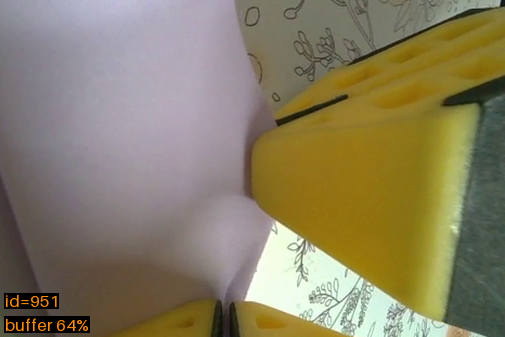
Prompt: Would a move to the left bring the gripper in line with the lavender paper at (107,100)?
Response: Yep

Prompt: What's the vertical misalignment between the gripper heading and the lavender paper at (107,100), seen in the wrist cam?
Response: Looks like 2in up.

